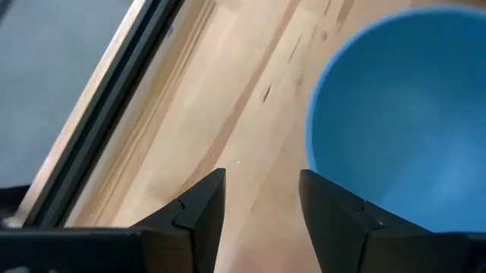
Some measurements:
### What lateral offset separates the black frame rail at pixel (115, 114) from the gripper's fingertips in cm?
Roughly 12 cm left.

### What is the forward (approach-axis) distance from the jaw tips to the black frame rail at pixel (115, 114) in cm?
About 11 cm, forward only.

